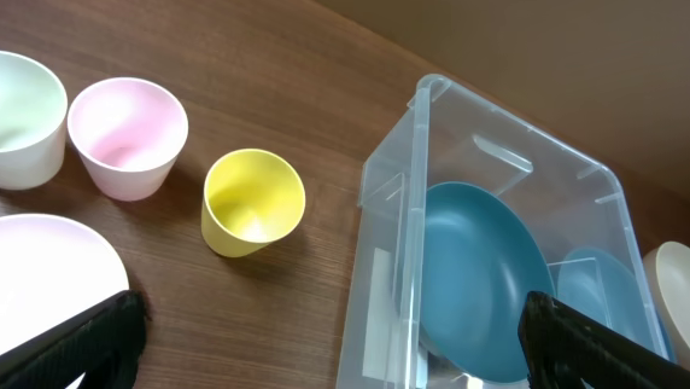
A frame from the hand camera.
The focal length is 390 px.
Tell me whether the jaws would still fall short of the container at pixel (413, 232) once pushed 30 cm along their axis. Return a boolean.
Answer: False
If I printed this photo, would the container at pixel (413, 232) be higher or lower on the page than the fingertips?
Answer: Higher.
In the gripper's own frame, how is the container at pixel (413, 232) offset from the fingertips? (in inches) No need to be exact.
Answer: 2 in to the right, 4 in down, 6 in forward.
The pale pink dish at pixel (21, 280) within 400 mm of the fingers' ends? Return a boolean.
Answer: True
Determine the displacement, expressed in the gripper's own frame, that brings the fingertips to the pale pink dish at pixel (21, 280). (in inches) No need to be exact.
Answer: 9 in to the left, 5 in down, 5 in forward.
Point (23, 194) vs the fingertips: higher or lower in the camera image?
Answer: Higher.
